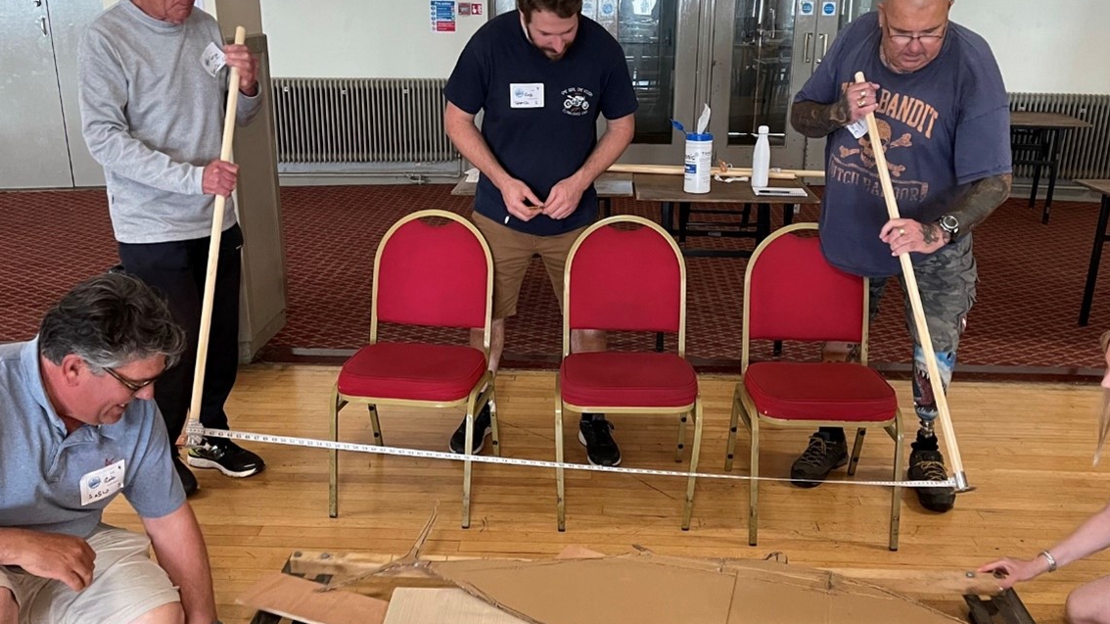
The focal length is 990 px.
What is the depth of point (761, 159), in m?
4.496
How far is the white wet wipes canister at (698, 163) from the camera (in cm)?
434.8
